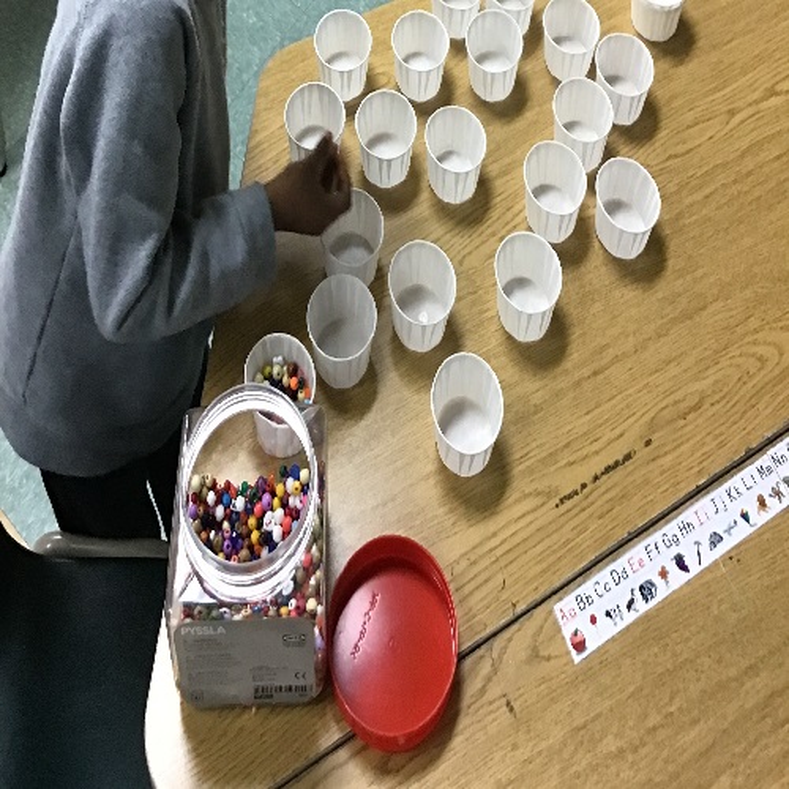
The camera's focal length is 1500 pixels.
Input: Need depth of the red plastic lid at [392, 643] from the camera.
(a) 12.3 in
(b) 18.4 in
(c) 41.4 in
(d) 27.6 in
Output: (d)
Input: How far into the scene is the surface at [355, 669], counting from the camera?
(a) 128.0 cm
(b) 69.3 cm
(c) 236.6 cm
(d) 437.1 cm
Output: (b)
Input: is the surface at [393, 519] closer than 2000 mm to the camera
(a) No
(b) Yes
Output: (b)
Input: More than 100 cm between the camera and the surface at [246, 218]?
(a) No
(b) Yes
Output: (a)
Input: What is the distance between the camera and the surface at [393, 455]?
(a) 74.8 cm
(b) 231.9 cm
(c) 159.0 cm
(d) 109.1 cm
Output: (a)
